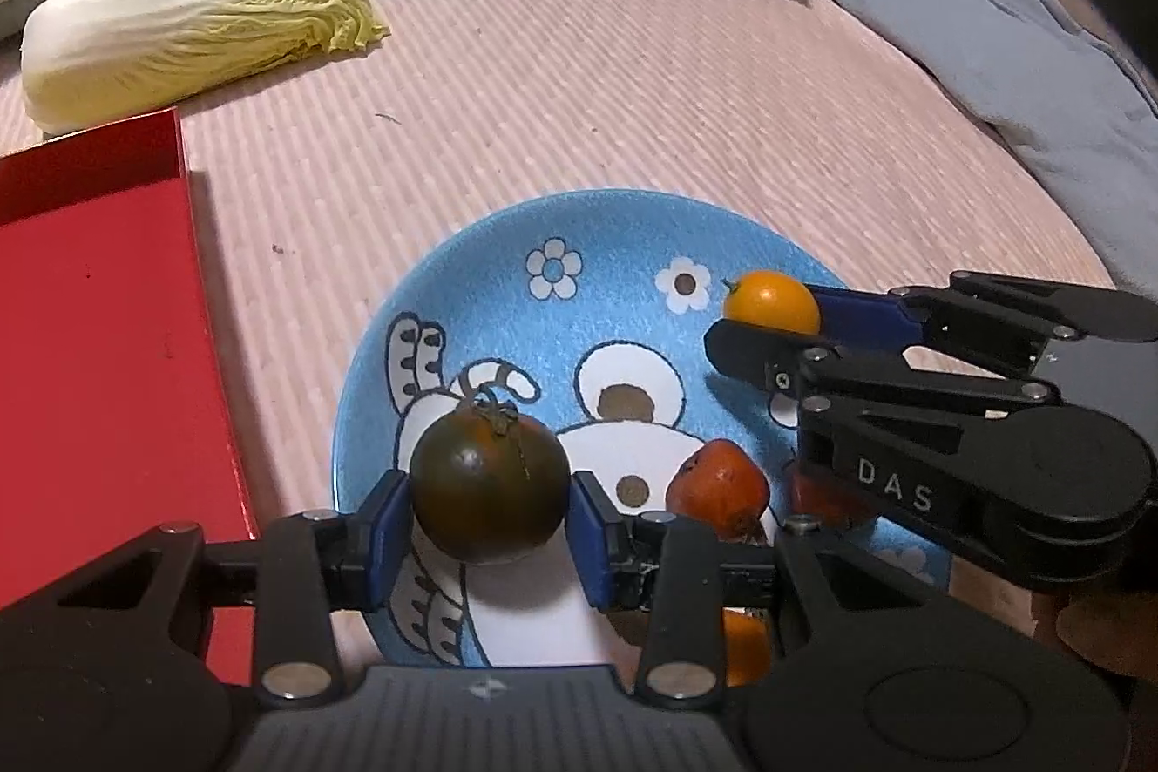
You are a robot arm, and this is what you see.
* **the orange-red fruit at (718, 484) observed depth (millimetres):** 175
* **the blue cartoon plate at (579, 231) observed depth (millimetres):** 226
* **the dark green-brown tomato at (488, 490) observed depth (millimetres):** 138
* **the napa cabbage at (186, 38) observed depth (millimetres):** 276
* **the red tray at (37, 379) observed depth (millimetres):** 195
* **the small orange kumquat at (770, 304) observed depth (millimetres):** 194
